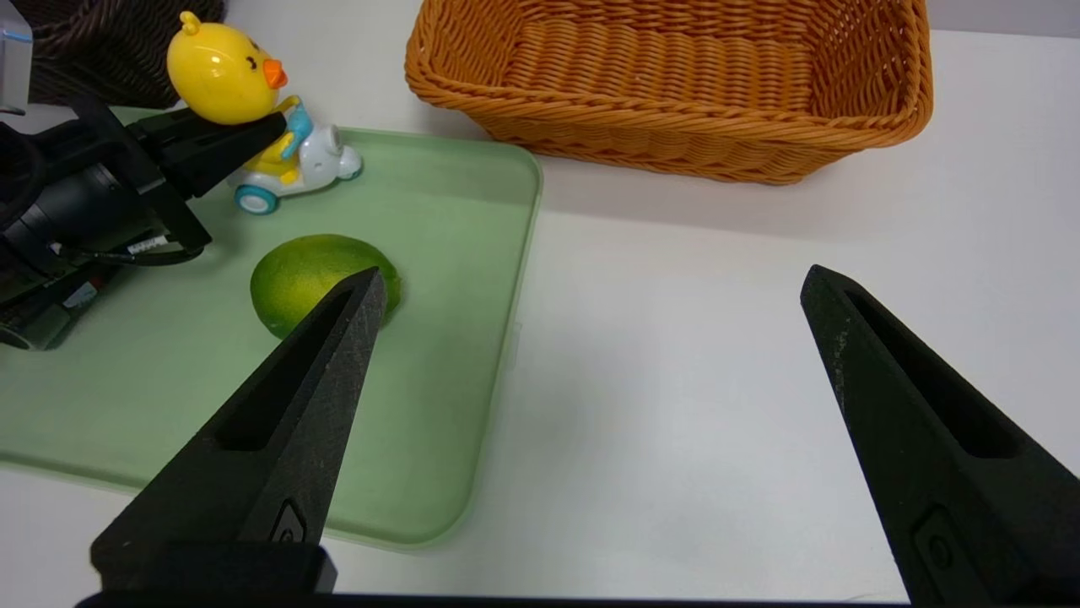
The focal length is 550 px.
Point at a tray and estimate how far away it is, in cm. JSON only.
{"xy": [110, 398], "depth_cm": 34.1}
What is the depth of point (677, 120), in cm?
29.4
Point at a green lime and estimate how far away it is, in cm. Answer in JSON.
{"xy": [309, 263], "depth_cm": 29.8}
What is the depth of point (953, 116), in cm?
39.0
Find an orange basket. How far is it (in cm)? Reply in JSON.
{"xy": [721, 89], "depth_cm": 39.9}
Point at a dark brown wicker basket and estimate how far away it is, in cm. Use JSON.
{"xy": [103, 39], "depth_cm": 35.7}
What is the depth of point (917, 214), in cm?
35.9
